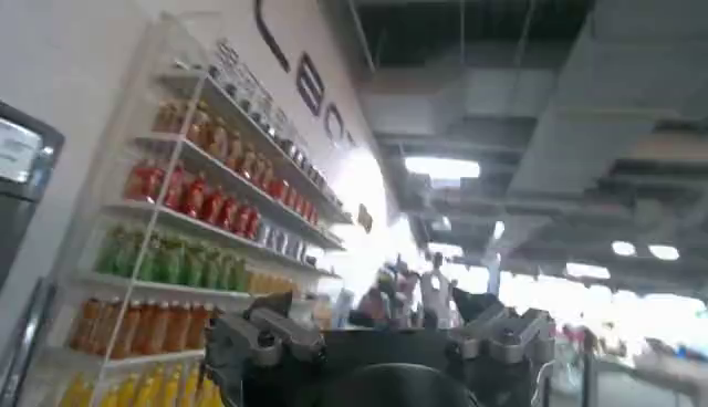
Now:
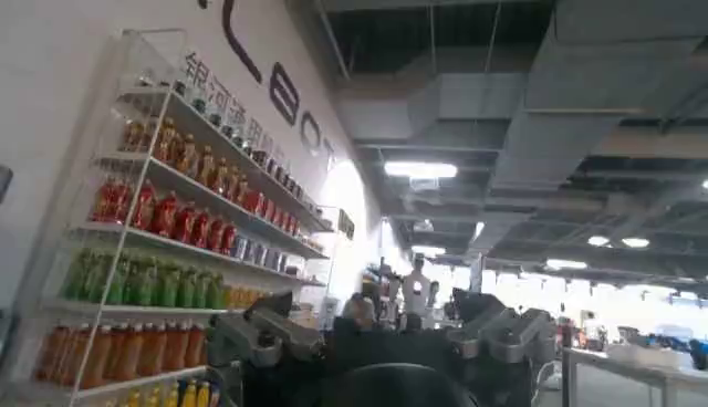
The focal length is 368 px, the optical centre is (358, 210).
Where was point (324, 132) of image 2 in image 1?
[347, 124]
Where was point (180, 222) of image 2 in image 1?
[208, 205]
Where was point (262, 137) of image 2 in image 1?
[287, 126]
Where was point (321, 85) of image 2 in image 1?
[347, 77]
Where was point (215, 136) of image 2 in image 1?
[244, 121]
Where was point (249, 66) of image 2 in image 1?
[277, 55]
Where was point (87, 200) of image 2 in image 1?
[122, 178]
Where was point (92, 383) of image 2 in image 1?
[121, 354]
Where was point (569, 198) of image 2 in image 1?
[594, 202]
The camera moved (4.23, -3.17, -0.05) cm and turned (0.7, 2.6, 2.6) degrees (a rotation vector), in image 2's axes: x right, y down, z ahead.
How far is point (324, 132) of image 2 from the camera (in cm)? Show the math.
Match in image 1: (347, 124)
Lens distortion: small
Without the rotation = (347, 124) rotated by (-0.7, -2.6, -2.6) degrees = (327, 129)
Disparity in x = 327 - 324 = 3 px, too small to triangulate
Depth ≈ 477.8 cm
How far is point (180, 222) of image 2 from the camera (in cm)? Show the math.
Match in image 1: (208, 205)
Lens distortion: small
Without the rotation = (208, 205) rotated by (-0.7, -2.6, -2.6) degrees = (188, 217)
Disparity in x = 188 - 180 = 8 px, too small to triangulate
Depth ≈ 182.9 cm
